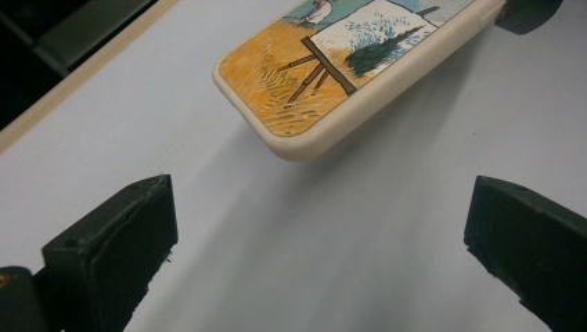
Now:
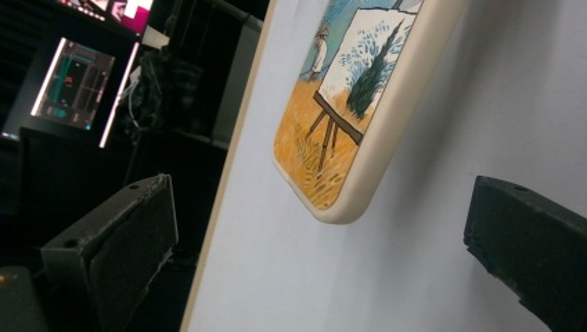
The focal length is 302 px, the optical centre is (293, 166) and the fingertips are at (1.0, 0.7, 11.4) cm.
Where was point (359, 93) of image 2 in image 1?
[363, 57]
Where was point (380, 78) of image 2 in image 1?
[389, 55]
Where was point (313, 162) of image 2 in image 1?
[283, 92]
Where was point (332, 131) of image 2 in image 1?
[319, 75]
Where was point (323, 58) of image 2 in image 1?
[323, 15]
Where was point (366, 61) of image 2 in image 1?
[378, 37]
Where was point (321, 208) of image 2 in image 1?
[280, 134]
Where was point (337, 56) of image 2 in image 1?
[343, 20]
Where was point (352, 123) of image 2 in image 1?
[347, 77]
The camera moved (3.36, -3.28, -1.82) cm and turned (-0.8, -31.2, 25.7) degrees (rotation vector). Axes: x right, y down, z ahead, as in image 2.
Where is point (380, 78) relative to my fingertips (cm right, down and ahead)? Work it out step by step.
Same point in image 1: (389, 55)
Lens distortion: small
With the camera's turn undone = (389, 55) rotated by (0.8, 31.2, -25.7) degrees = (534, -77)
Shift in y = -77 - 78 = -155 px
Pixels from centre = -77 - 166 = -243 px
Depth = (focal length * move down - pixels from centre * move ahead) / shift = (302 * (-3.28) - (-243) * (-1.82)) / (-155) = (-990.56 - 442.26) / (-155) = -1432.82 / (-155) = 9.2 cm
Right of the camera = (x - centre x) * depth / focal length = (380 - 293) * 9.2 / 302 = 2.7 cm
Down from the camera = (y - centre y) * depth / focal length = (78 - 166) * 9.2 / 302 = -2.7 cm
From the fingertips = (right, down, depth) - fingertips = (2.7, -2.7, 9.2) - (1.0, 0.7, 11.4) = (1.7, -3.4, -2.2) cm
Between the fingers? no
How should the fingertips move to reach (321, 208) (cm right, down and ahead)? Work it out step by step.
Same point in image 1: (280, 134)
Lens distortion: small
With the camera's turn undone = (280, 134) rotated by (0.8, 31.2, -25.7) degrees = (436, 95)
Shift in x = 436 - 321 = 115 px
Pixels from centre = 436 - 293 = 143 px
Depth = (focal length * move right - pixels from centre * move ahead) / shift = (302 * 3.36 - 143 * (-1.82)) / 115 = (1014.72 - (-260.26)) / 115 = 1274.98 / 115 = 11.1 cm
Right of the camera = (x - centre x) * depth / focal length = (321 - 293) * 11.1 / 302 = 1.0 cm
Down from the camera = (y - centre y) * depth / focal length = (208 - 166) * 11.1 / 302 = 1.5 cm
From the fingertips = (right, down, depth) - fingertips = (1.0, 1.5, 11.1) - (1.0, 0.7, 11.4) = (0.0, 0.8, -0.3) cm
Between the fingers? yes
